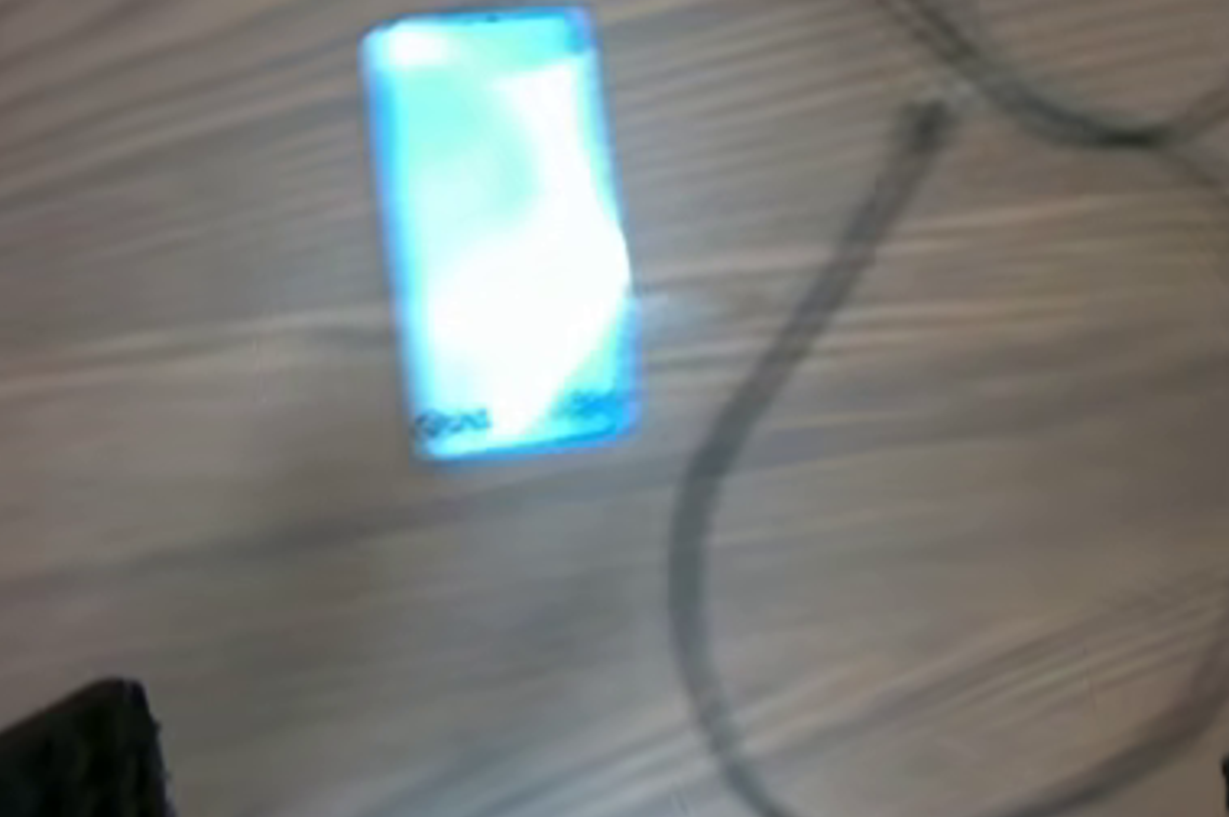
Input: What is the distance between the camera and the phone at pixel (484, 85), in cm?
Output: Depth: 37.9 cm.
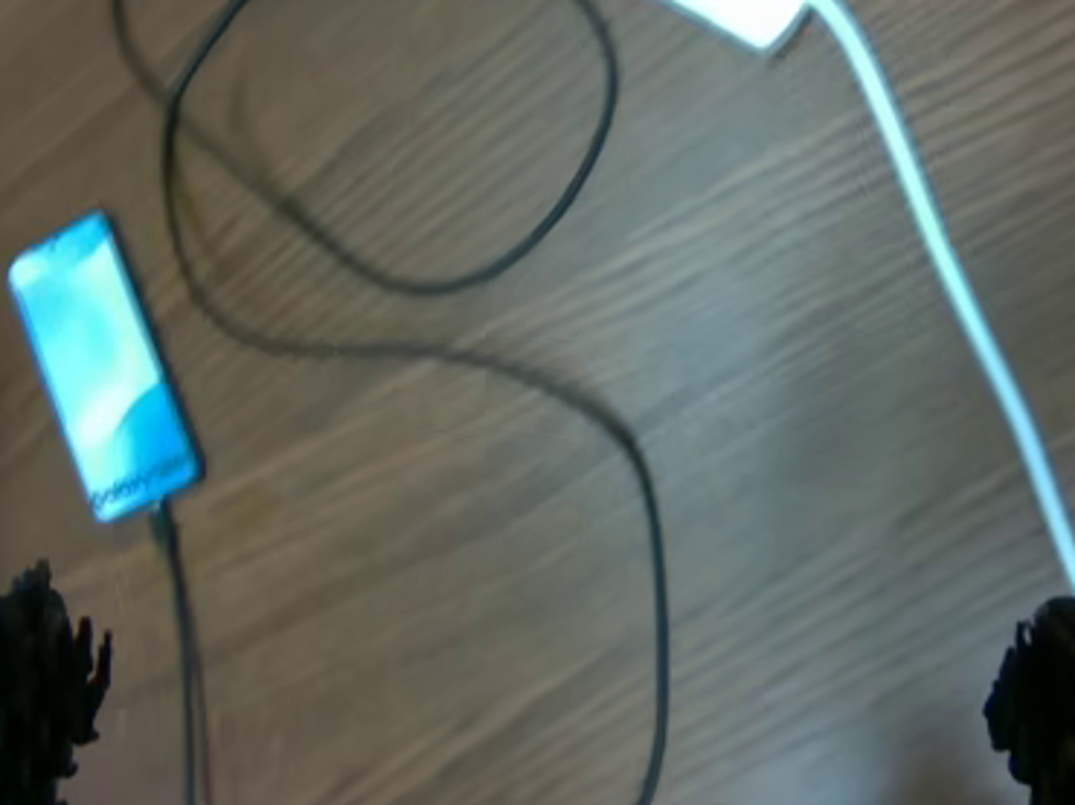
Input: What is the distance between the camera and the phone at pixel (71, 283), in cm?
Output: Depth: 51.4 cm.
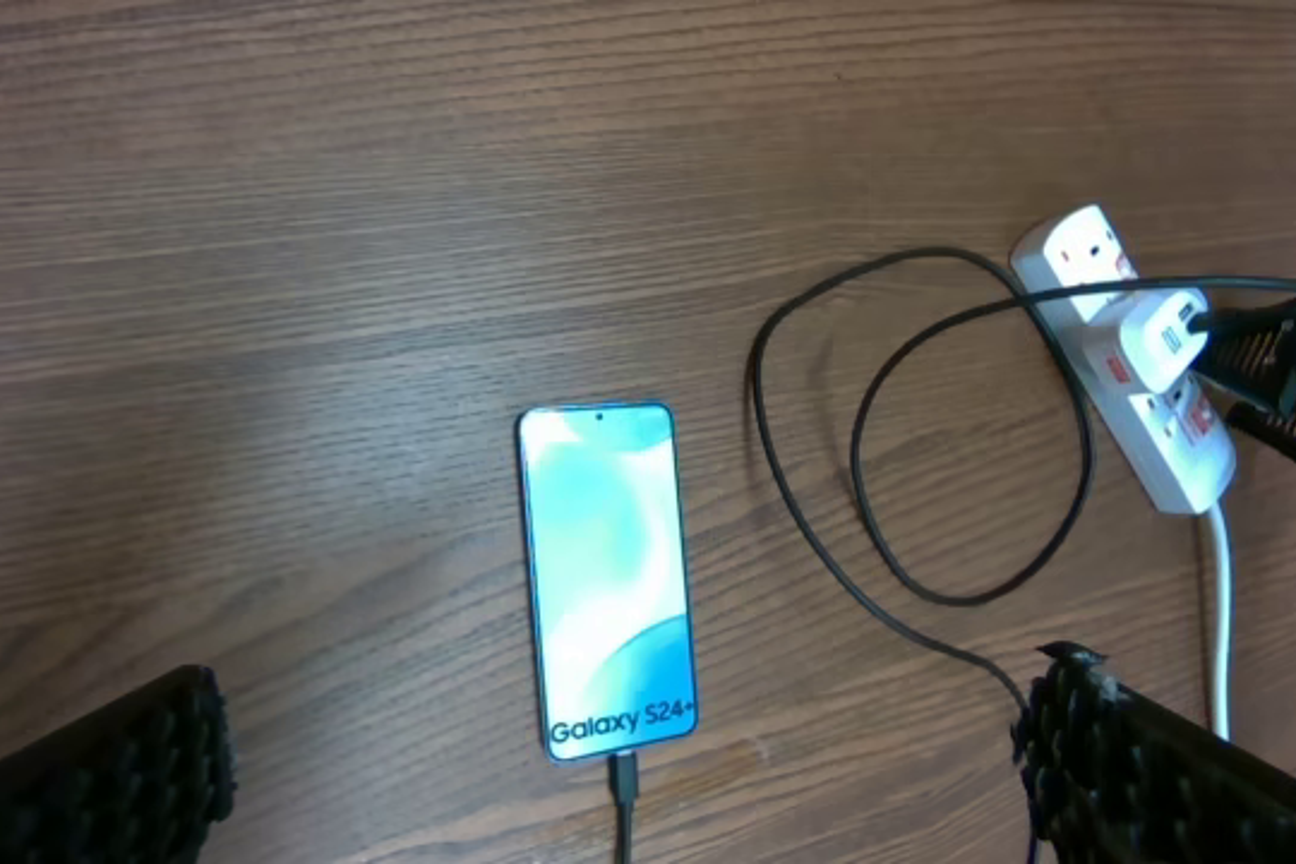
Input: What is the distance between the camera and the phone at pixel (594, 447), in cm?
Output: Depth: 35.9 cm.
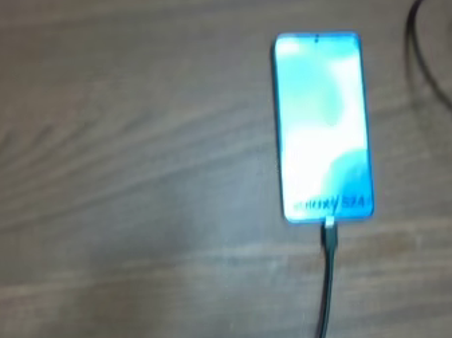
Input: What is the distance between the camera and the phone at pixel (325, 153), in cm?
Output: Depth: 36.1 cm.
